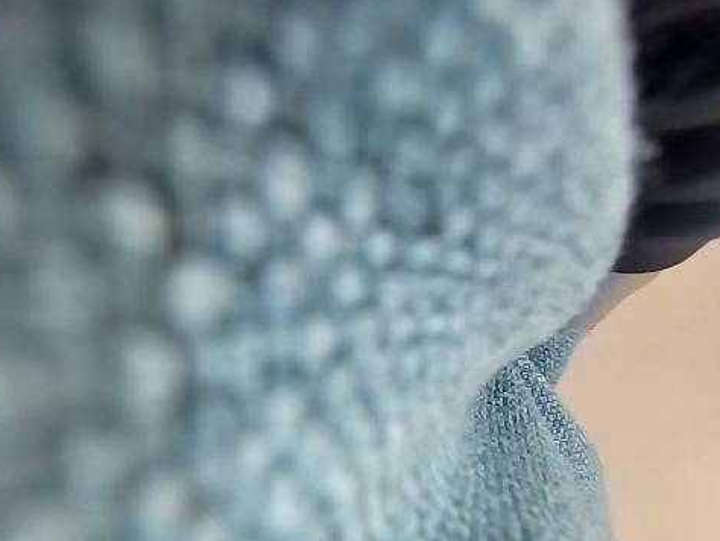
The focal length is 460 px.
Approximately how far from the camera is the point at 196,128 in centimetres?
3.6

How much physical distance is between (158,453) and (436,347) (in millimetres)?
31

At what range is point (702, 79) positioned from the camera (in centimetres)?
6.1

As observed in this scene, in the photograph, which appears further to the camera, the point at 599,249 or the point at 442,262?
the point at 599,249

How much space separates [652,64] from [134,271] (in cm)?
6.7

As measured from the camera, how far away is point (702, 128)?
7.0cm

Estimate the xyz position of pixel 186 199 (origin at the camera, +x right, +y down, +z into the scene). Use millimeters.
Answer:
(-14, -6, 37)

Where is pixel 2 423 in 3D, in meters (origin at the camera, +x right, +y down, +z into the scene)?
(-0.026, 0.011, 0.035)

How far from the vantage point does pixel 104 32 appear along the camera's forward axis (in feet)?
0.113

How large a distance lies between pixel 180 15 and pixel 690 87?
0.215ft

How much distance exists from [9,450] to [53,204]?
1.8 centimetres

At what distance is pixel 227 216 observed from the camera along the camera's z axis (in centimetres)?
3.8

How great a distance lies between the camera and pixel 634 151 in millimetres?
72

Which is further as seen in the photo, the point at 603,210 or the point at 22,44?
the point at 603,210

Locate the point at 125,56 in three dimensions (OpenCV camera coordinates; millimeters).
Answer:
(-17, -15, 34)

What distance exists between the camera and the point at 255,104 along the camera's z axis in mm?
38

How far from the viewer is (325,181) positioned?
41 millimetres

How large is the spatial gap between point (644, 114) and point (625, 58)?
1.4 cm

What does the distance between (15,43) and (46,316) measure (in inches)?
0.77

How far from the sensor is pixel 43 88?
35 millimetres

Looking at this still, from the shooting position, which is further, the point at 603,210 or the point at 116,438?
the point at 603,210
